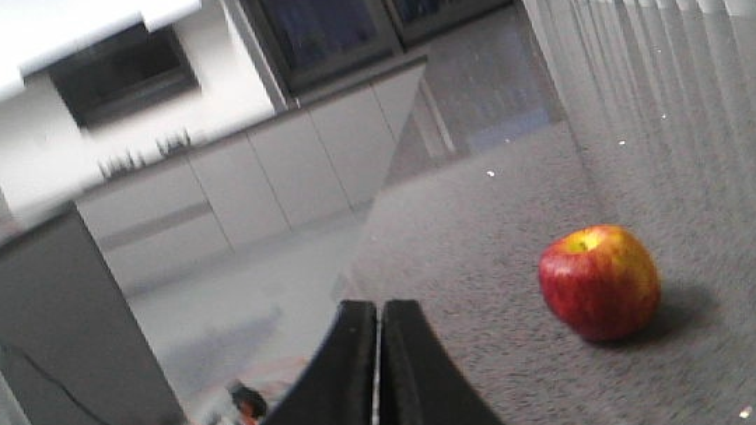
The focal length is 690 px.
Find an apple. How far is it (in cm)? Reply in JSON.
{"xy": [599, 284], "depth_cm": 41.8}
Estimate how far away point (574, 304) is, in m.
0.428
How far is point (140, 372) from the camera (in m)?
2.326
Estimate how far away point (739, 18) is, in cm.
119.2
